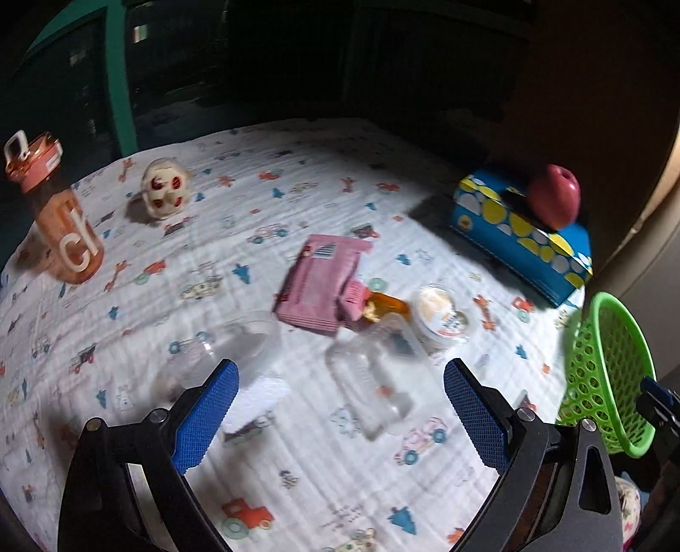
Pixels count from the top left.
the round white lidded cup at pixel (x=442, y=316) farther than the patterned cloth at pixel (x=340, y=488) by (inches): 2.8
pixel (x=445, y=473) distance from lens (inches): 6.5
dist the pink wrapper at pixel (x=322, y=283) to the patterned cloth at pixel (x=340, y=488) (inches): 7.3
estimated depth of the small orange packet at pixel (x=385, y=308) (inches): 9.7
